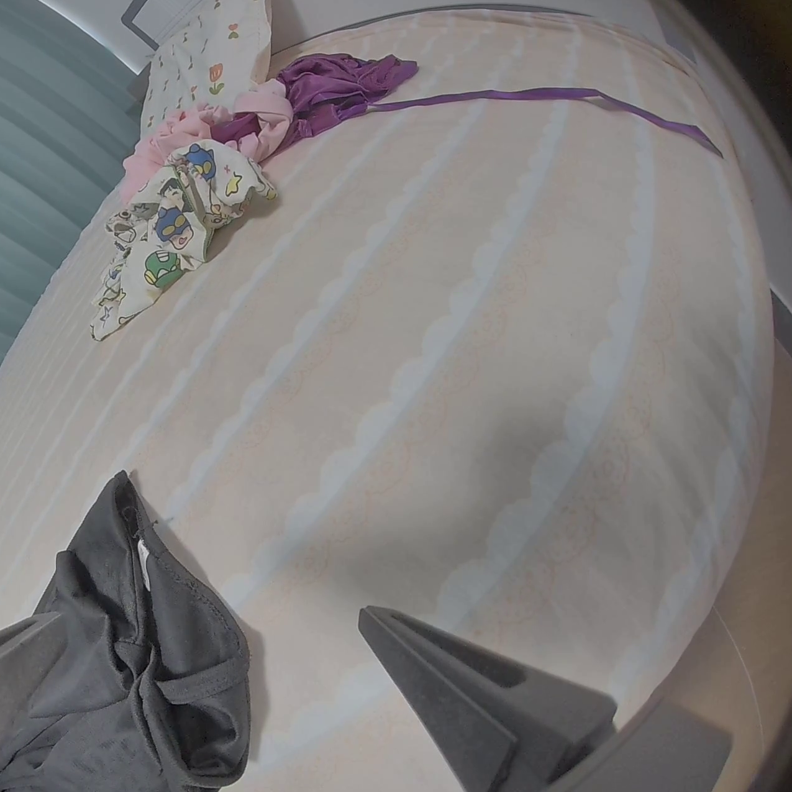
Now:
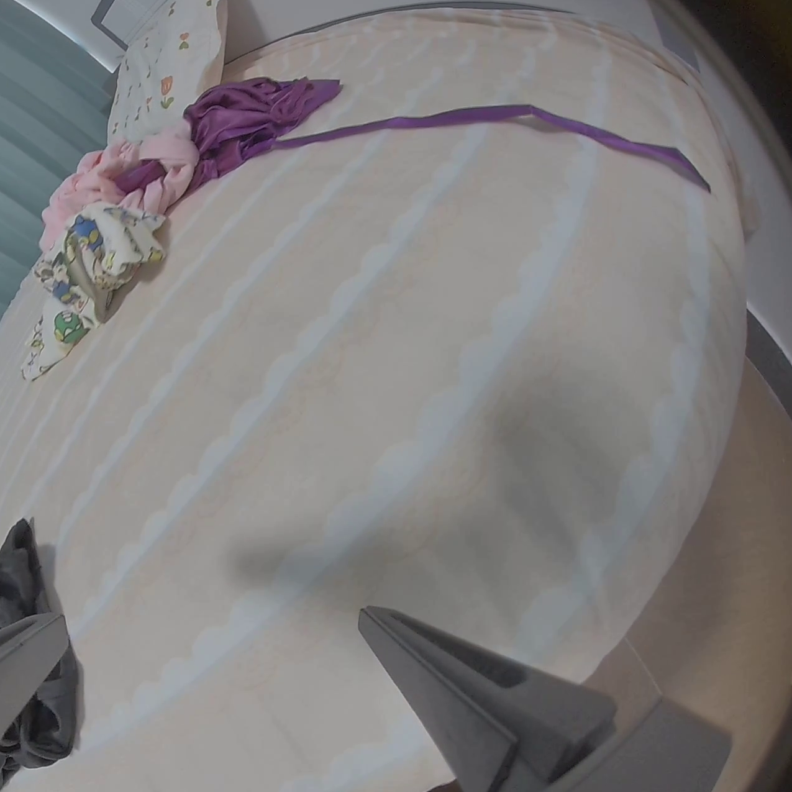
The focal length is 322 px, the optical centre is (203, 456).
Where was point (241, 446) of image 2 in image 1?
[475, 319]
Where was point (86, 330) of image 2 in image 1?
[182, 271]
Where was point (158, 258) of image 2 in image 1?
[274, 195]
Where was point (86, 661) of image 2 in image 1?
[275, 628]
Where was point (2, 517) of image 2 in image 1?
[75, 485]
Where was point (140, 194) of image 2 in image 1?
[235, 144]
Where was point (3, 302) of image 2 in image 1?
[29, 302]
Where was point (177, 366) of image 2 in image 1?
[350, 269]
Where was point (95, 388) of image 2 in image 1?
[219, 314]
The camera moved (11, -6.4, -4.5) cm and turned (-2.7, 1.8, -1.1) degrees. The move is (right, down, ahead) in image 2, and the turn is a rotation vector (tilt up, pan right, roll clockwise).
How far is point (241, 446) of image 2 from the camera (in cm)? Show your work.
In image 1: (475, 319)
Lens distortion: too large to triangulate
Depth by eye ≈ 16.6 cm
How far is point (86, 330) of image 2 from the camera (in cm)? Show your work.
In image 1: (182, 271)
Lens distortion: too large to triangulate
Depth by eye ≈ 35.3 cm
